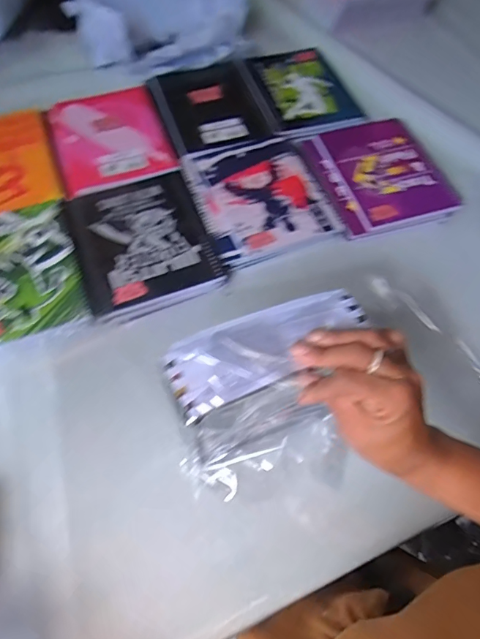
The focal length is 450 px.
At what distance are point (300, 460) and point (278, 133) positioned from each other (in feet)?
1.62

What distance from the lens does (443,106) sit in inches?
31.23

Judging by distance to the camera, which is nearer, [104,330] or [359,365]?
[359,365]

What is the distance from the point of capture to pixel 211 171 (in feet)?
2.13

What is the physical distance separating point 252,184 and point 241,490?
1.327ft

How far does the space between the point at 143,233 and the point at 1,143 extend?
27.3 cm

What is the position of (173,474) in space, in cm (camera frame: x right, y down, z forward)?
(-7.0, 16.2, 47.1)

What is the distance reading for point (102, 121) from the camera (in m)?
0.70

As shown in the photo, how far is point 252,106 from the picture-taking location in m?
0.73

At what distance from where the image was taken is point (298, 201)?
0.62 m

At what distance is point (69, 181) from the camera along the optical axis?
633 millimetres

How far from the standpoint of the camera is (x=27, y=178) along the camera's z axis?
627mm

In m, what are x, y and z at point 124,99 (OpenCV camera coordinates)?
(-0.188, -0.357, 0.728)

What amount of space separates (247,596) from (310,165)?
0.56m

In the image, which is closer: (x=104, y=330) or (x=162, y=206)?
(x=104, y=330)

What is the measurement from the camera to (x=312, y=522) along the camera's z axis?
0.46m

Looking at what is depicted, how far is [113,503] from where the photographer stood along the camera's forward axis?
457 mm

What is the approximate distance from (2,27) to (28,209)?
1.558 ft

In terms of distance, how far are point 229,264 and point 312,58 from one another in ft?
1.52

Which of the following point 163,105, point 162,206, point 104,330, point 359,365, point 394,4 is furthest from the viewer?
point 394,4

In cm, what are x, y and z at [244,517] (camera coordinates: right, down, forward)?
(0.4, 20.0, 45.3)

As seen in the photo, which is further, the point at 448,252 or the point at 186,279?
the point at 448,252

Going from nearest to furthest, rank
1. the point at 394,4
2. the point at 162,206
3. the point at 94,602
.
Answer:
the point at 94,602 → the point at 162,206 → the point at 394,4
